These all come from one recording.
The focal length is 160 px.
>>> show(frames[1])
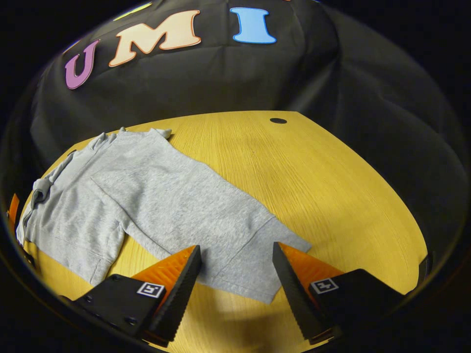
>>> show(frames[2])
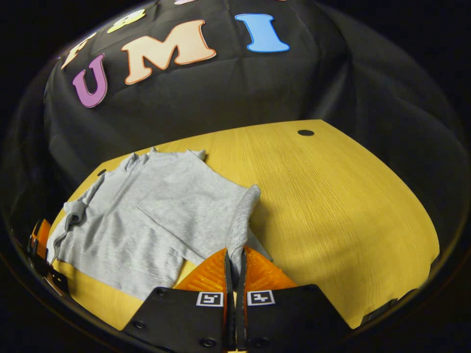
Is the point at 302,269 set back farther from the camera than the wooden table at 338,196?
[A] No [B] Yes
A
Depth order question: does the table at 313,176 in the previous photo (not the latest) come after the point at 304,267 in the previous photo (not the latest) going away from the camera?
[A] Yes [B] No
A
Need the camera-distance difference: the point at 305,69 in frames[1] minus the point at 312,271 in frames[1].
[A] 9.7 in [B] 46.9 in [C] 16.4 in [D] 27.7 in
C
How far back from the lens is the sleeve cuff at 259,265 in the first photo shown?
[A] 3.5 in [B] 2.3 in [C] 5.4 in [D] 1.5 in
C
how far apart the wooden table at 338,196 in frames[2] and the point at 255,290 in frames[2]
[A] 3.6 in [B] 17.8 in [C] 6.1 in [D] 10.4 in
D
